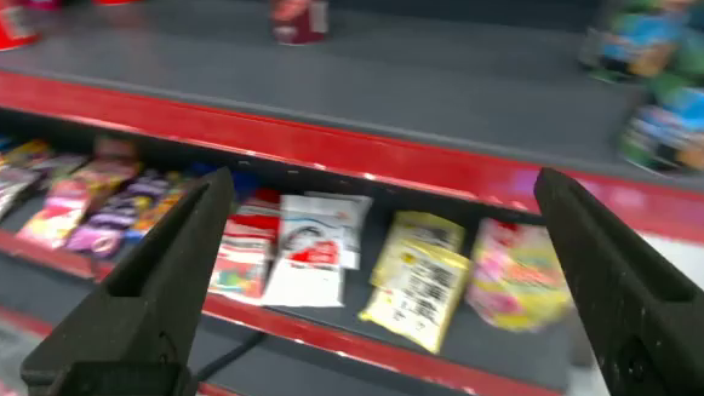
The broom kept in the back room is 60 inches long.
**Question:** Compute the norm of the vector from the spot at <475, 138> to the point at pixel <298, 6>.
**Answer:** 10.5 inches

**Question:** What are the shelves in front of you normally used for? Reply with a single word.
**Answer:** Storage

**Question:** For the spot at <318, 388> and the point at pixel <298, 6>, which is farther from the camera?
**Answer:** the spot at <318, 388>

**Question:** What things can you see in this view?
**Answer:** Shelves, colorful packets, containers and gripper fingers

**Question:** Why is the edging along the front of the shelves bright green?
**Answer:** The edging along the front of the shelves is red, not green.

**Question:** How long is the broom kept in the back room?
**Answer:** 60 inches

